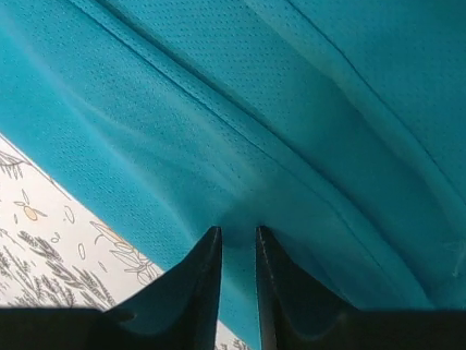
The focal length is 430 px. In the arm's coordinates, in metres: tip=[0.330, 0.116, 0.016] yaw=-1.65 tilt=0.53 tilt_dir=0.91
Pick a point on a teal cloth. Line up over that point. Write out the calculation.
Teal cloth: pixel (329, 45)
Where the gripper would land: (238, 235)
Gap right in the picture ≈ 0.026 m
Gap up in the picture ≈ 0.069 m
Picture right, in the arm's axes = (cos(yaw), sin(yaw)) = (cos(-1.65), sin(-1.65)) = (-0.079, -0.997)
Picture up, in the arm's axes = (-sin(yaw), cos(yaw)) = (0.997, -0.079)
Move = gap right × picture right + gap up × picture up = 0.026 × (-0.079, -0.997) + 0.069 × (0.997, -0.079) = (0.067, -0.031) m
Target = tip + move = (0.330, 0.116) + (0.067, -0.031) = (0.397, 0.085) m
Distance to move = √(0.067² + (-0.031)²) = 0.074 m
Lined up before the move (within 0.02 m)? 0.074 ≥ 0.02, so no
